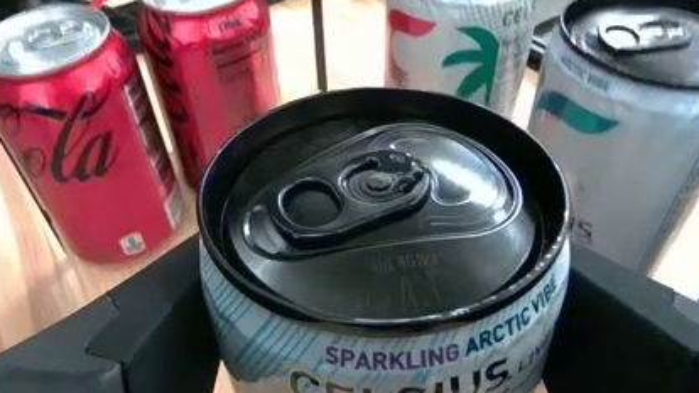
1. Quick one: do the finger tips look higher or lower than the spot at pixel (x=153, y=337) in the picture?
higher
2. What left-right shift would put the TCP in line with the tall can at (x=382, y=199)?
left by 3 mm
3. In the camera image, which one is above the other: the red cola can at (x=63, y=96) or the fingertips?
the red cola can at (x=63, y=96)
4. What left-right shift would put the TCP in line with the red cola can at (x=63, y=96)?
left by 118 mm
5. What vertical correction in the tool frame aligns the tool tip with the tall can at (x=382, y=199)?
up by 22 mm
